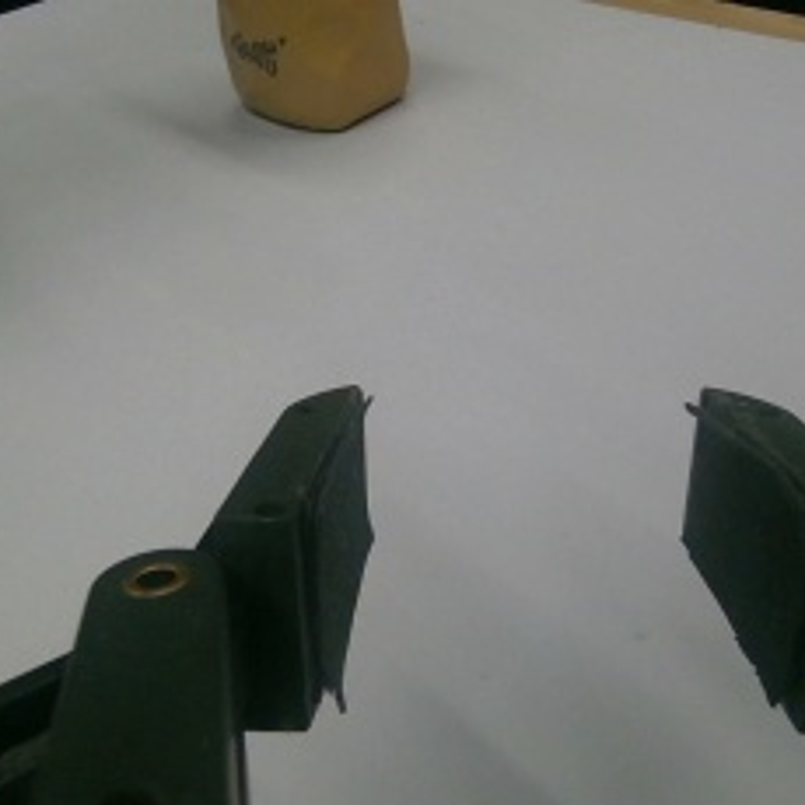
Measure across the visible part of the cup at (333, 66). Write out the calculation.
Real span ≈ 7.8 cm
Opposite edges: (229, 66), (407, 66)
Span in pixels = 407 − 229 = 178 px
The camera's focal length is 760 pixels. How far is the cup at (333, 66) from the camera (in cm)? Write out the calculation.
Depth = focal length × real span / span in pixels = 760 × 7.8 / 178 = 33.3 cm
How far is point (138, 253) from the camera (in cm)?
27.3
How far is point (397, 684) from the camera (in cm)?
15.2
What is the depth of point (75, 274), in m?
0.266
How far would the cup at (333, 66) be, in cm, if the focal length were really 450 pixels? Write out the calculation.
Depth = focal length × real span / span in pixels = 450 × 7.8 / 178 = 19.7 cm
